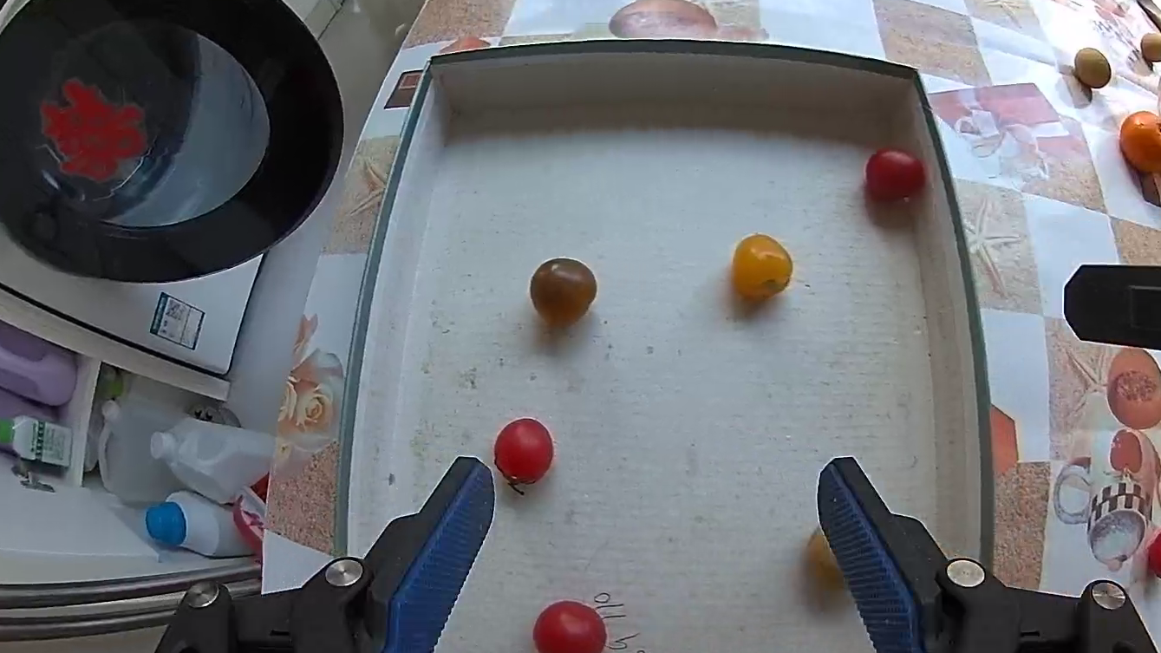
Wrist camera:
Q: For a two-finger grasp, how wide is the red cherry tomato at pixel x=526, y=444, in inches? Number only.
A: 0.8
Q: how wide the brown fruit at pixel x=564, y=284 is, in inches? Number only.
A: 0.9
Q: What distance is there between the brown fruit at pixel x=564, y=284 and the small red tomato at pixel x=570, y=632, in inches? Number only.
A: 4.4
